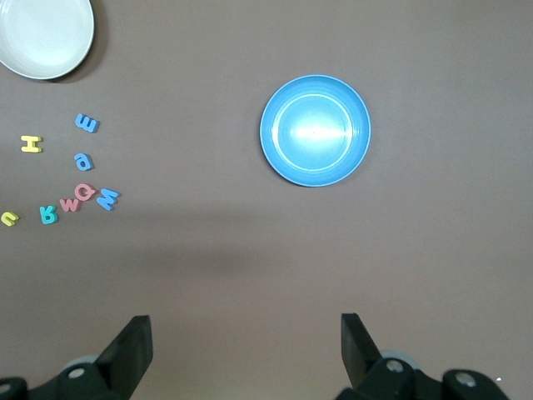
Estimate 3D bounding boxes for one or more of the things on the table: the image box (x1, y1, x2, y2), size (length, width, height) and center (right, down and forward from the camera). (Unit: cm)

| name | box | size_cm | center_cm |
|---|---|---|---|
| blue plate | [260, 75, 371, 187] | [19.5, 19.2, 1.8] | [8.9, -12.4, 58.9] |

